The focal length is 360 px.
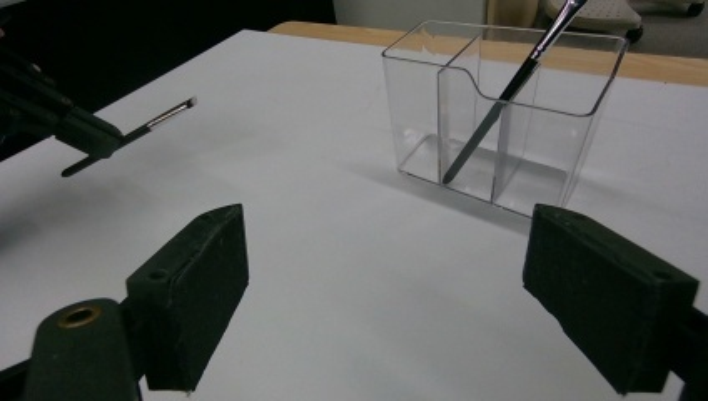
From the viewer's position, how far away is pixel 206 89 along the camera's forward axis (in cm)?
49.4

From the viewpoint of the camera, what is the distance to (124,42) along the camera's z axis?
115.0 cm

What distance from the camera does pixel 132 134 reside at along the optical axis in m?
0.312

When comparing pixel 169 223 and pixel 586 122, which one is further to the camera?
pixel 169 223

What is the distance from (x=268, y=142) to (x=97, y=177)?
0.616 ft

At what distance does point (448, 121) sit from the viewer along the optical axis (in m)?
0.234

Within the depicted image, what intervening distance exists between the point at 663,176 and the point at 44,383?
1.090ft

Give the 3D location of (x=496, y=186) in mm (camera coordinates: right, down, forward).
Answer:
(97, -9, 246)

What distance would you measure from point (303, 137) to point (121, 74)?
1.123 m

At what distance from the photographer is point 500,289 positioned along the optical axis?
215 mm

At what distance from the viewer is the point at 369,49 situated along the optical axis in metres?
0.489

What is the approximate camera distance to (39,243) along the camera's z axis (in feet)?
1.064

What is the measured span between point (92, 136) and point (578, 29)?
1.915 m

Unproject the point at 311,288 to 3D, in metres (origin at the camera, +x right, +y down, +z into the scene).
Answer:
(-0.027, 0.058, 0.240)

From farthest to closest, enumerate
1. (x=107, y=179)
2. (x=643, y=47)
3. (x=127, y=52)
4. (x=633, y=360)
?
(x=643, y=47) → (x=127, y=52) → (x=107, y=179) → (x=633, y=360)

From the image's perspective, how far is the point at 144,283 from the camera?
2.41 inches

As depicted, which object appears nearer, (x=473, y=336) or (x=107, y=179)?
(x=473, y=336)
